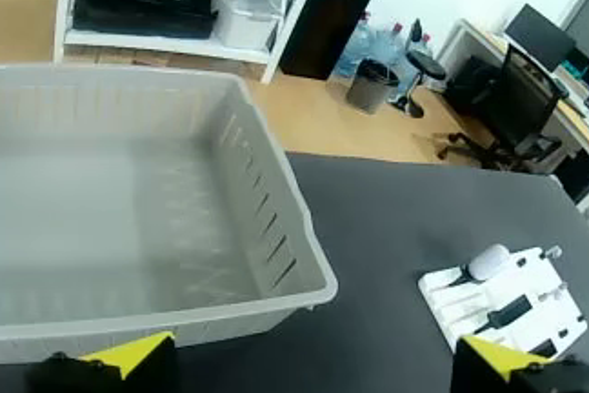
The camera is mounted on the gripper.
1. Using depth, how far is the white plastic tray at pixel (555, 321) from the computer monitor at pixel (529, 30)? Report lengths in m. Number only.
2.863
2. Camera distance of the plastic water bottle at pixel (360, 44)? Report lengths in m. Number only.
2.350
